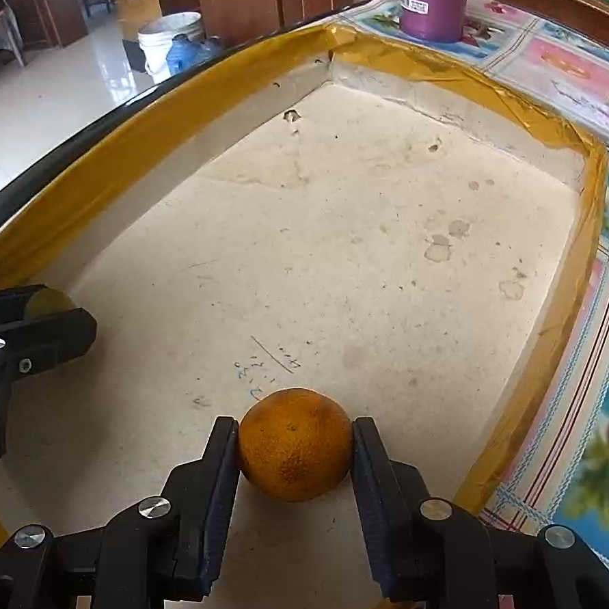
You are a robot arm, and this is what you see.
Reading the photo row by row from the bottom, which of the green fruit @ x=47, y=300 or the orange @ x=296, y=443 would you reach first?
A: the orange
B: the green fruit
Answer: A
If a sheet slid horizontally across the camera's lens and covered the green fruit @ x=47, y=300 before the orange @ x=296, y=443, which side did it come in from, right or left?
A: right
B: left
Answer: B
